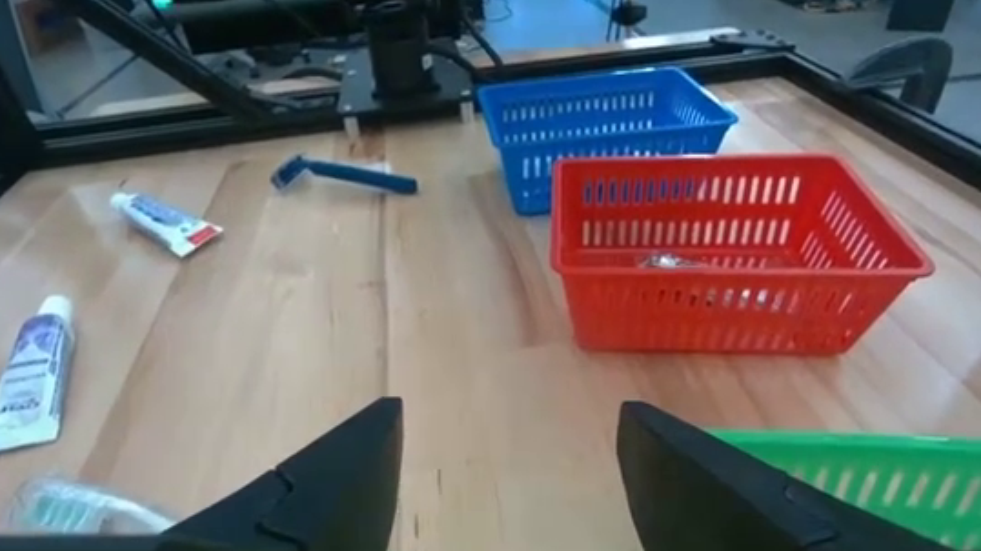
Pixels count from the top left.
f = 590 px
Q1. Would swinging the camera left bring the green tray @ x=963, y=490 closer to the middle of the image? Format: JSON
A1. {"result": "no"}

Q2. Which side of the frame, left or right, holds the green tray @ x=963, y=490? Format: JSON
A2. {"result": "right"}

